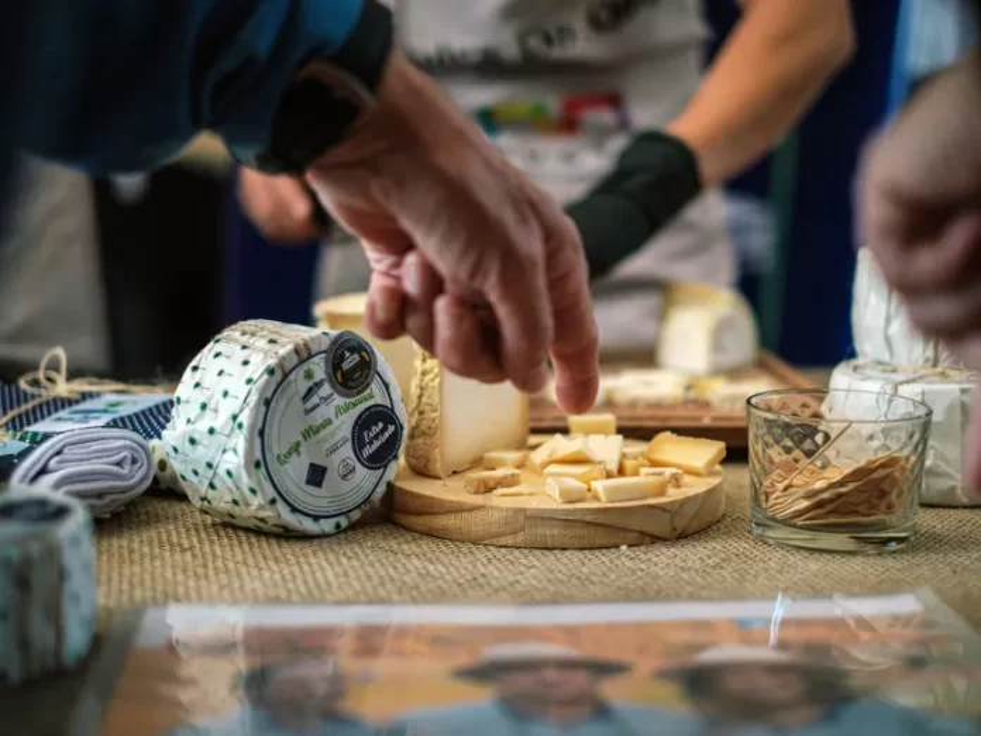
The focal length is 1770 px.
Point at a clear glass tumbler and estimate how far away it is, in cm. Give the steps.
Position in the image: (836, 468)
Opposite edges: (750, 461), (922, 474)
Size in the image = √((922 - 750)² + (474 - 461)²) = 172 px
True size ≈ 8.0 cm
Depth = focal length · true size / size in the image = 1770 · 8.0 / 172 = 82.3 cm
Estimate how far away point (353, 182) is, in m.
0.729
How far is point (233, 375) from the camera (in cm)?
82.3
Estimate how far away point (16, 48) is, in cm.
65.0
